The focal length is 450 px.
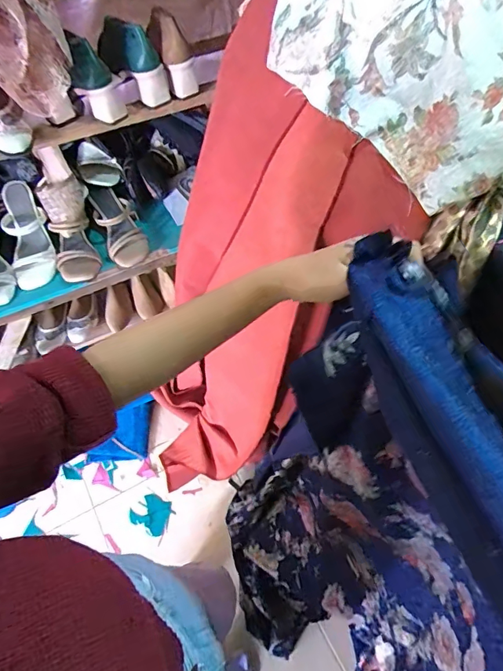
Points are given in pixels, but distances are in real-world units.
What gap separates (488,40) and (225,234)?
0.472m

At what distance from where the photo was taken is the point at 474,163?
0.587 meters

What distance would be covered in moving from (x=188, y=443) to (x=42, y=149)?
33.14 inches

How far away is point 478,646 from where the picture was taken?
1.709 ft

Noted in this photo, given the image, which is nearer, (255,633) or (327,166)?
(327,166)

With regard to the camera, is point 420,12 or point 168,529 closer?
point 420,12

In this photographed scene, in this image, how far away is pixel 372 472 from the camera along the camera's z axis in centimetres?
52.5

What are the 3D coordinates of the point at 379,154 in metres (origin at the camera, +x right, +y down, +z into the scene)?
(0.186, -0.262, 0.650)

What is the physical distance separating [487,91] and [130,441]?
1172 mm

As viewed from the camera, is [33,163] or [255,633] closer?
[33,163]

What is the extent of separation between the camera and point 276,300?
0.397 metres

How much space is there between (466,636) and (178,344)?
494mm

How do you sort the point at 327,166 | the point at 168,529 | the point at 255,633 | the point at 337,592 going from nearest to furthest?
the point at 327,166, the point at 337,592, the point at 255,633, the point at 168,529

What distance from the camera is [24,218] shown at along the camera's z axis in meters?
0.941

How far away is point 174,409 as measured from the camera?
133.7 cm

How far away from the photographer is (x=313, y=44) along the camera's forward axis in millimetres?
560

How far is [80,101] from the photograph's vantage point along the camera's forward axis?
79.3 cm

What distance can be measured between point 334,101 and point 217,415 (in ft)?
2.983

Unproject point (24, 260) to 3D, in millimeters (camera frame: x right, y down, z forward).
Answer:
(-462, -152, 910)

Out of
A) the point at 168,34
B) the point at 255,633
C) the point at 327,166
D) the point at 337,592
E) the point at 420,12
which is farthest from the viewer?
the point at 255,633

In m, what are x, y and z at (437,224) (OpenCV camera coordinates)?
(0.269, -0.161, 0.651)

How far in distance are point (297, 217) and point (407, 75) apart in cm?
24.2

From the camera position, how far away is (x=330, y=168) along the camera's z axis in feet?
2.195
